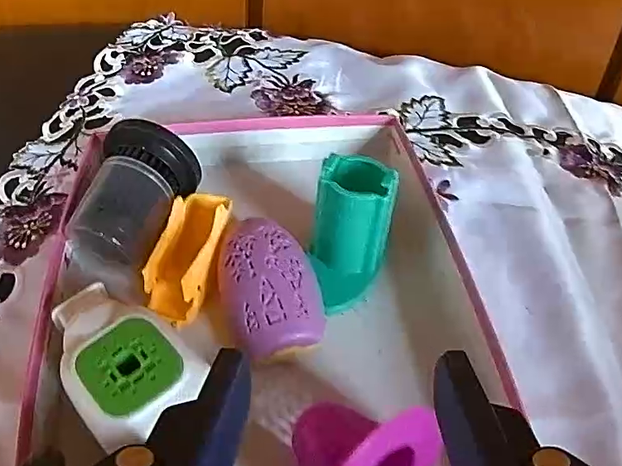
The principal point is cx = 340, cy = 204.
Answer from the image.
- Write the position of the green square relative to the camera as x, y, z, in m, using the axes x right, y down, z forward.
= -0.074, 0.048, 0.164
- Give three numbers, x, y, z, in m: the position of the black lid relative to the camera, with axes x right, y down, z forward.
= -0.097, -0.043, 0.236
